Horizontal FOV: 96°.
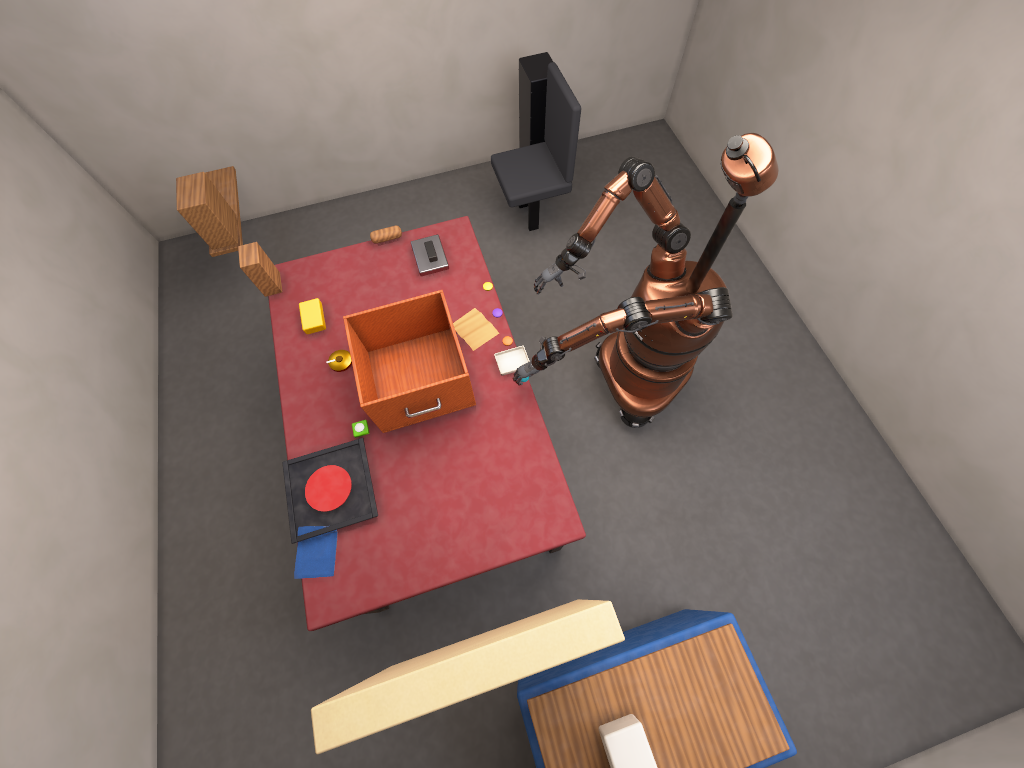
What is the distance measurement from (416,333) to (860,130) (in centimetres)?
226.8

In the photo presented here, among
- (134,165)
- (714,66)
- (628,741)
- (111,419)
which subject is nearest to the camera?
(628,741)

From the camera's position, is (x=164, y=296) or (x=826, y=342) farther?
(x=164, y=296)

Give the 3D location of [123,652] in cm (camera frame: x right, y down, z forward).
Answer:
(-168.6, 116.5, 202.0)

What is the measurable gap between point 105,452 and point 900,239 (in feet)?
12.749

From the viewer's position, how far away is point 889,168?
2104 mm

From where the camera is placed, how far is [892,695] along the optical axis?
2.065 meters

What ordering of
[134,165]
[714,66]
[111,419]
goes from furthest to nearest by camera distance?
[714,66] > [134,165] > [111,419]

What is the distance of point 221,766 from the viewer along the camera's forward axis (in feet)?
6.602

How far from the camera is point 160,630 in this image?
223.7 cm

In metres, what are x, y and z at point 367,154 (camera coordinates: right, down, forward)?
(-0.982, -1.559, 3.162)

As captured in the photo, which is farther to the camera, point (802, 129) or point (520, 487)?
point (802, 129)

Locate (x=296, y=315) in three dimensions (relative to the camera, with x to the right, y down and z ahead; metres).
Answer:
(-0.961, -0.306, 2.076)

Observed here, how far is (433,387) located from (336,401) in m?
0.526

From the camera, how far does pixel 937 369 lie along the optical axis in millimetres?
2157

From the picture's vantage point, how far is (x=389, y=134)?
3085 millimetres

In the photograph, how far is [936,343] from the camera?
2127 mm

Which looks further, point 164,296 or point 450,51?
point 164,296

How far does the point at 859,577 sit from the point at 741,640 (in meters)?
1.036

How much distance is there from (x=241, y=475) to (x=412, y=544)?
1.433m

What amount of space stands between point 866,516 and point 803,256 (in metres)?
1.468

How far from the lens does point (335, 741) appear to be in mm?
909

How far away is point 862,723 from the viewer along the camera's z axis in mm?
2026
